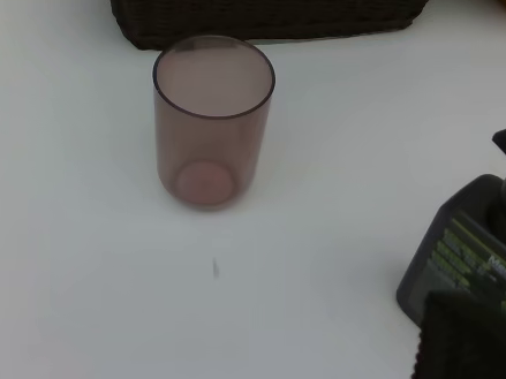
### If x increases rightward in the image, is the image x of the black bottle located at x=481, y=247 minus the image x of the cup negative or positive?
positive

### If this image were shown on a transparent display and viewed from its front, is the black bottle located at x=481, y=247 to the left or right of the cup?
right

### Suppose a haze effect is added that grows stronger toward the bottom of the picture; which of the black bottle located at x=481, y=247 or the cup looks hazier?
the black bottle

